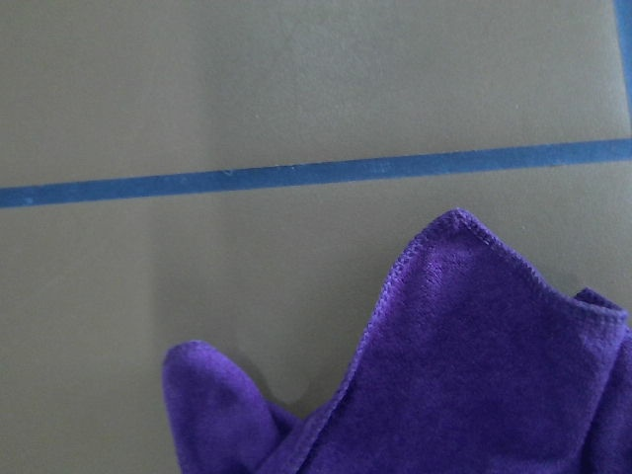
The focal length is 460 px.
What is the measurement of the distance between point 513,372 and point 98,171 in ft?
0.674

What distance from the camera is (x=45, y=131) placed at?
221 millimetres

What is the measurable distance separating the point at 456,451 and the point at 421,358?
3.8 centimetres

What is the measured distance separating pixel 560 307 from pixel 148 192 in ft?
0.603

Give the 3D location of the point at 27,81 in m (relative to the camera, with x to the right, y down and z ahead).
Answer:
(-0.143, -0.076, 0.225)

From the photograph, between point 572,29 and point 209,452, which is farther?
point 572,29

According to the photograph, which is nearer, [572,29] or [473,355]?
[473,355]

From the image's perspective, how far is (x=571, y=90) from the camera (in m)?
0.211

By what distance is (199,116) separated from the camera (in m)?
0.218

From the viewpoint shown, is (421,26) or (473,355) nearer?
(473,355)

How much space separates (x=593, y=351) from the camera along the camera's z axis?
164mm

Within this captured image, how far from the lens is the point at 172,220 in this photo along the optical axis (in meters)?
0.214

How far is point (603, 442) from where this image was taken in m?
0.178

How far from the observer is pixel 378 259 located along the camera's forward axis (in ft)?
0.677

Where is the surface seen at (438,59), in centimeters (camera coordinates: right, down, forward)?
(5.7, -8.3, 21.5)

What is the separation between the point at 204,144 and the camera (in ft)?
0.711

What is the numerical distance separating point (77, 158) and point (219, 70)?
0.080 metres

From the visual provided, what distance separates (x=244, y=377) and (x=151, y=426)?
0.167ft

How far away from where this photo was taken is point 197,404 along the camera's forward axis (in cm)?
19.1

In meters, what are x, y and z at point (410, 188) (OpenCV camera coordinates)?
(0.043, -0.022, 0.209)

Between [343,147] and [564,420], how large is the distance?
144 mm
